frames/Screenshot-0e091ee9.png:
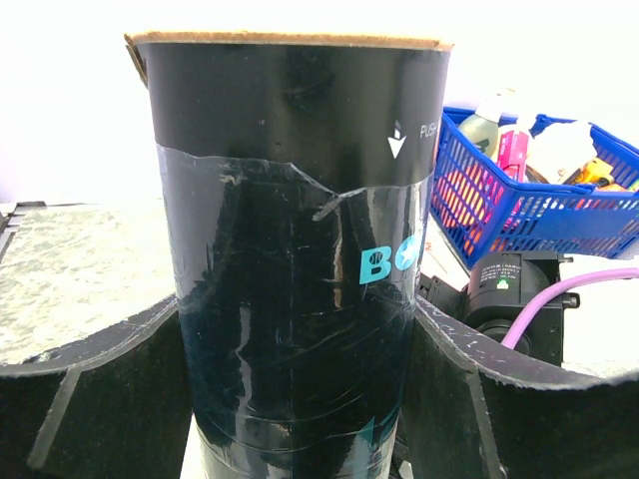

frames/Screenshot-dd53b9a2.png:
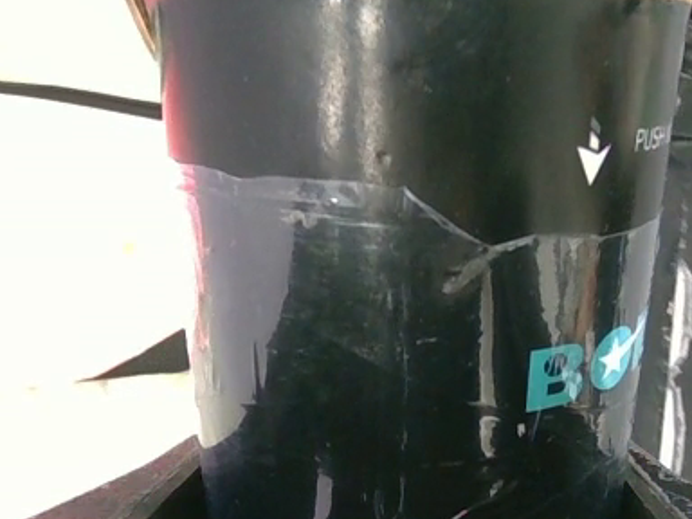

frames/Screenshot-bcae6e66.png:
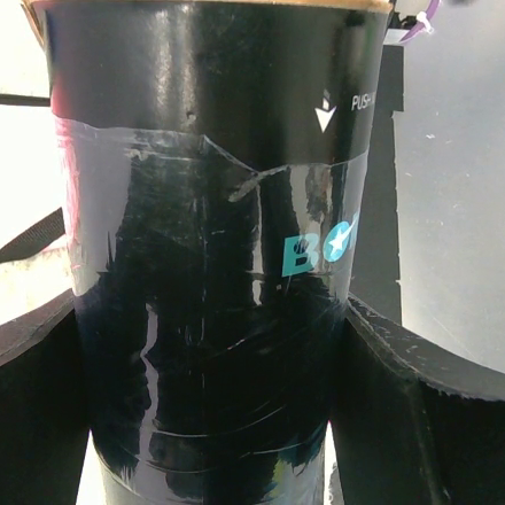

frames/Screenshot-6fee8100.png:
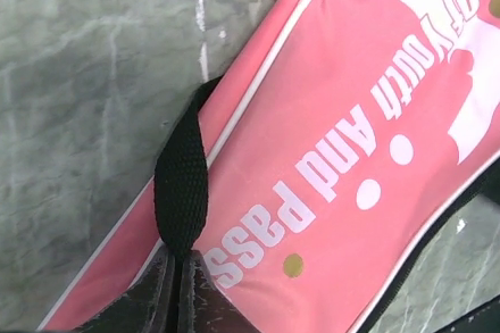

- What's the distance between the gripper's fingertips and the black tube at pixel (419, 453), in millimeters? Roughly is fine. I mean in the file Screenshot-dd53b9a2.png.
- Straight-line range from the fingertips to the black tube at pixel (419, 453): 70 mm.
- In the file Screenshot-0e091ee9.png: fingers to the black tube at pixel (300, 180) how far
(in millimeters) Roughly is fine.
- The distance from the fingertips to the black tube at pixel (300, 180) is 87 mm.
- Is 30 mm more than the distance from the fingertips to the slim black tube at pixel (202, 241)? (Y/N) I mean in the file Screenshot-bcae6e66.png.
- N
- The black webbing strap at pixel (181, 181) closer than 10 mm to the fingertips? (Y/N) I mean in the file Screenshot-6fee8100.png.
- N
